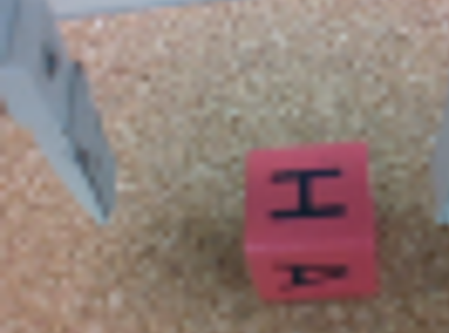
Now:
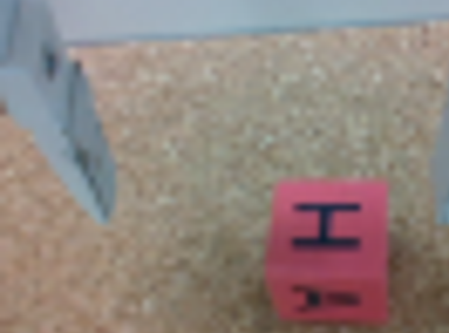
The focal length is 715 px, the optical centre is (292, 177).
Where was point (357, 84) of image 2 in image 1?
[322, 46]
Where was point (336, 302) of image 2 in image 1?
[323, 276]
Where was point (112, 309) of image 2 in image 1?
[76, 307]
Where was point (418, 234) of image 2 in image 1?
[400, 196]
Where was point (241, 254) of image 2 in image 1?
[213, 235]
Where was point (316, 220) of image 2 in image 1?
[295, 190]
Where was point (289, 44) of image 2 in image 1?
[246, 8]
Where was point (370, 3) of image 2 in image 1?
out of view
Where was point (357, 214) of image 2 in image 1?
[337, 179]
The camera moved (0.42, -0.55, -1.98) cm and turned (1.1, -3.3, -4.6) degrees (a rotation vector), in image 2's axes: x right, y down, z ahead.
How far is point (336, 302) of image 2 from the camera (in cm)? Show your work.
In image 1: (323, 276)
Lens distortion: small
With the camera's turn undone = (323, 276) rotated by (-1.1, 3.3, 4.6) degrees = (356, 294)
Disparity in x = 356 - 336 = 20 px
Pixels from centre = 356 - 292 = 64 px
Depth = (focal length * move right - pixels from centre * move ahead) / disparity = (715 * 0.42 - 64 * (-1.98)) / 20 = (300.3 - (-126.72)) / 20 = 427.02 / 20 = 21.4 cm
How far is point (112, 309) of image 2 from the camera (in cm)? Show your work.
In image 1: (76, 307)
Lens distortion: small
With the camera's turn undone = (76, 307) rotated by (-1.1, 3.3, 4.6) degrees = (109, 303)
Disparity in y = 303 - 309 = -6 px, too small to triangulate
Depth: about 24.8 cm
